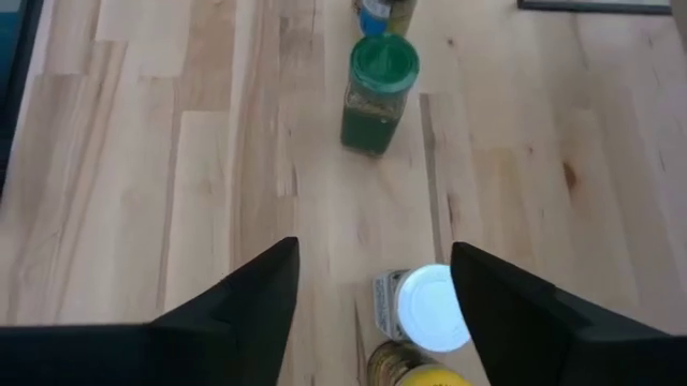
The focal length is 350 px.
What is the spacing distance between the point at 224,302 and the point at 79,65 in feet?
1.218

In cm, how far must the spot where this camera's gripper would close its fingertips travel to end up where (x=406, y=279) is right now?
8.5

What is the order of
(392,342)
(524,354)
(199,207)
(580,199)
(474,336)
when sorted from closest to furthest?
(524,354) → (474,336) → (392,342) → (199,207) → (580,199)

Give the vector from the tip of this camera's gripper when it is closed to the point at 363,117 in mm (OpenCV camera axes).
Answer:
(3, -75, 143)

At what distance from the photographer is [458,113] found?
33.3cm

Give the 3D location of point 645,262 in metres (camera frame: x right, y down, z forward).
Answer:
(0.268, 0.059, 0.307)

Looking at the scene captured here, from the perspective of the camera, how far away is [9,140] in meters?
0.300

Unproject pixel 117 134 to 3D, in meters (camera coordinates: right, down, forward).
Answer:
(-0.203, -0.055, 0.308)

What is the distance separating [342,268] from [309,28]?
238 millimetres

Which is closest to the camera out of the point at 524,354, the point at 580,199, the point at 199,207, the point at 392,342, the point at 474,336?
the point at 524,354

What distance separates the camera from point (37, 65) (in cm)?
32.1

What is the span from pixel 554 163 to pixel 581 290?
0.115m

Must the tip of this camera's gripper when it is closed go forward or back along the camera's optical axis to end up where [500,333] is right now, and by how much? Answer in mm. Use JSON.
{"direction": "back", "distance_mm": 30}

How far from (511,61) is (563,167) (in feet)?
0.390

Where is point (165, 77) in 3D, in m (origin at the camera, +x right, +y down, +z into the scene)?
(-0.168, -0.111, 0.325)

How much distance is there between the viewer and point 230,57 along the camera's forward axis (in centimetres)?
33.4

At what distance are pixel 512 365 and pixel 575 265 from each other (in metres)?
0.282

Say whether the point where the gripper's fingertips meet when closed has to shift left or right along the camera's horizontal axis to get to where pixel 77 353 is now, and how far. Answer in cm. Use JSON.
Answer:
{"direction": "left", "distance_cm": 3.8}

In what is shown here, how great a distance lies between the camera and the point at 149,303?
274mm

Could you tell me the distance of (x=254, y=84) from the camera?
32.9 centimetres

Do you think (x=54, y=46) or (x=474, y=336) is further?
(x=54, y=46)

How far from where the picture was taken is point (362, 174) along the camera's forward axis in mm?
312

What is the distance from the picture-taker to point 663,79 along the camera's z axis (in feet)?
1.169

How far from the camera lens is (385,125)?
25.7cm

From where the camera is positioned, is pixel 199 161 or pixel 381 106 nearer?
pixel 381 106

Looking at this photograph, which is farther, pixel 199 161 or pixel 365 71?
pixel 199 161

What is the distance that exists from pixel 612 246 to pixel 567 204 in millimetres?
52
